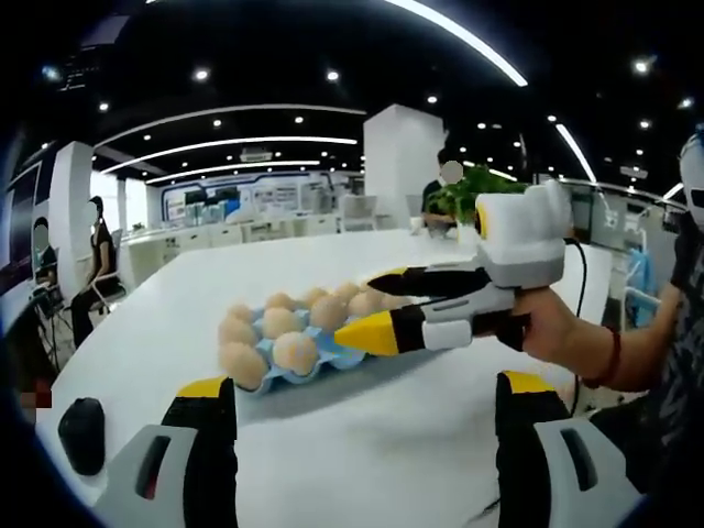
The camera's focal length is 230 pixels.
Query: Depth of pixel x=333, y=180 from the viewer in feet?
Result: 19
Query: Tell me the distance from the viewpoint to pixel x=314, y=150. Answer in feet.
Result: 17
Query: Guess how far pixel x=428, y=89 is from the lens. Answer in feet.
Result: 9
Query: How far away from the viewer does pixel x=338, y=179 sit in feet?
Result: 19
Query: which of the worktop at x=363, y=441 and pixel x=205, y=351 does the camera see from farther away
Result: pixel x=205, y=351
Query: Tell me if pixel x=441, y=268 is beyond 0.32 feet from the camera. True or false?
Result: true
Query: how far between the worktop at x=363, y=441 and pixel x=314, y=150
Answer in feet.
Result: 20
